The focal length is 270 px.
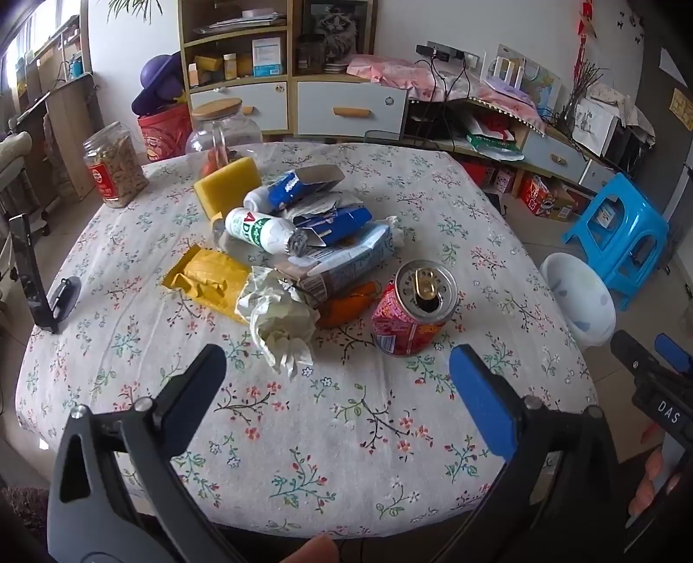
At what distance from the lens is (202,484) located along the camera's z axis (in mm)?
135

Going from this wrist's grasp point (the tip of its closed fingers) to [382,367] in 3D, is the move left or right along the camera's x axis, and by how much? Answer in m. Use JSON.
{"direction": "right", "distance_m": 0.040}

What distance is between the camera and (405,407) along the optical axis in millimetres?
194

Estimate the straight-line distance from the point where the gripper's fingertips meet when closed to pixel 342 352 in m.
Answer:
0.10

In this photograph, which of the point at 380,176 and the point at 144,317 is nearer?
the point at 144,317

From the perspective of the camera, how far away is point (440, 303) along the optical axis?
175mm

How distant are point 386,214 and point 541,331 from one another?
0.842 feet

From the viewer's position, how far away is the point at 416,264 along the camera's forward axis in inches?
7.28

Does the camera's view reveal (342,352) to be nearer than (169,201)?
Yes

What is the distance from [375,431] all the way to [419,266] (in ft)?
0.43

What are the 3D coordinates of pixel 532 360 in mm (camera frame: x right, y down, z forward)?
(210, 94, 217)

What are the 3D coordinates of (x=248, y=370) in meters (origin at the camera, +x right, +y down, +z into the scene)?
(-0.074, 0.083, 0.207)

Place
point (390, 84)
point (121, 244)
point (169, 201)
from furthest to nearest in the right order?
point (390, 84), point (169, 201), point (121, 244)

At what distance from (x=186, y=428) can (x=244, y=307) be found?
5.66 inches

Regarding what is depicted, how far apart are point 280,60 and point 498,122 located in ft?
2.93

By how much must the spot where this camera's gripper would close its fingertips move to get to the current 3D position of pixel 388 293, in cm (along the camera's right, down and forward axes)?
(3.6, -2.1, 5.2)

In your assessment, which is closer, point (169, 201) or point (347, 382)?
point (347, 382)

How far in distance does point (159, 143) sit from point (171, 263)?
892mm

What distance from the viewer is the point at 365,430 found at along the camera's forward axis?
0.595 feet

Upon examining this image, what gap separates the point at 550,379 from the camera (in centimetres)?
19.9

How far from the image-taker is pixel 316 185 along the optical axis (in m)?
0.30

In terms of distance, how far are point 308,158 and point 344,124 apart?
467 millimetres

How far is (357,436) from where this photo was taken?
0.583ft

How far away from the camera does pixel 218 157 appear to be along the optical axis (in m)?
0.31

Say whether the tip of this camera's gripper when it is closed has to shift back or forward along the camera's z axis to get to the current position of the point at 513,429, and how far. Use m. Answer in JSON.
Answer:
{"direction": "back", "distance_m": 0.075}

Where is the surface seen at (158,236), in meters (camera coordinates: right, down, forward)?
(-0.247, -0.051, 0.308)

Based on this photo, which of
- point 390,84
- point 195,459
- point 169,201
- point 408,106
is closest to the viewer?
point 195,459
